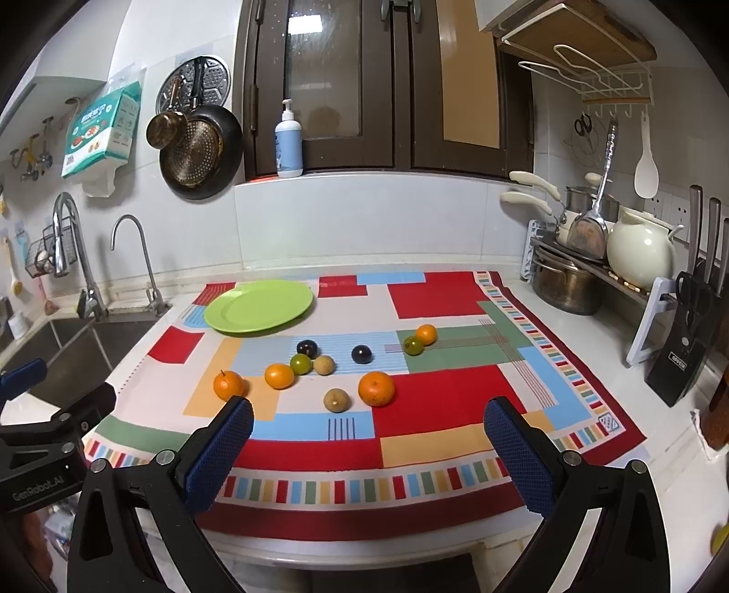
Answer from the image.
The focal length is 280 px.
- deeper of the spot at pixel [477, 457] and the spot at pixel [481, 488]: spot at pixel [477, 457]
- the spot at pixel [229, 537] z distance from camera (millimeters): 157
- the spot at pixel [286, 247] camera range (millimeters): 607
- the spot at pixel [424, 86] camera distance (millimeters): 496
- the spot at pixel [203, 424] z-depth (millimeters): 268
- measured depth of the spot at pixel [396, 508] (millimeters): 196
